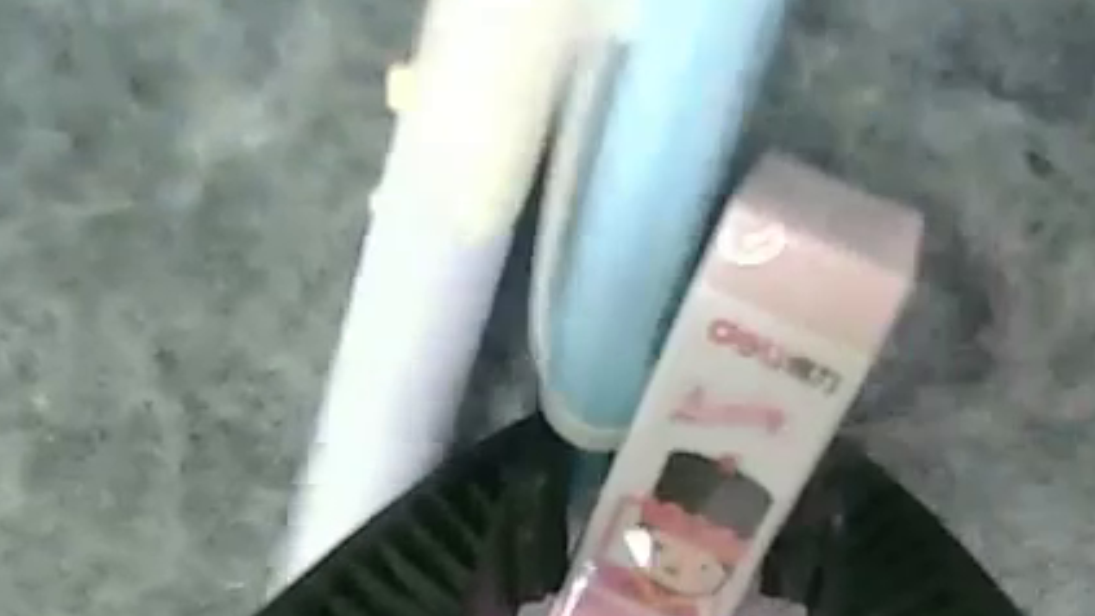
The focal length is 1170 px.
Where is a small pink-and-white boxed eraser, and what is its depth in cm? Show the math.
Position in the image: (726, 340)
Opposite edges: (635, 417), (800, 492)
Span in pixels = √((800 - 635)² + (492 - 417)²) = 181 px
Physical span ≈ 1.6 cm
Distance = focal length · physical span / span in pixels = 1170 · 1.6 / 181 = 10.3 cm
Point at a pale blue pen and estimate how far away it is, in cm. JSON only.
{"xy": [700, 19], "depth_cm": 9.4}
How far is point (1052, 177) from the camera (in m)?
0.11
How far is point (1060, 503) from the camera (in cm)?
12.5
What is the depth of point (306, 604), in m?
0.10
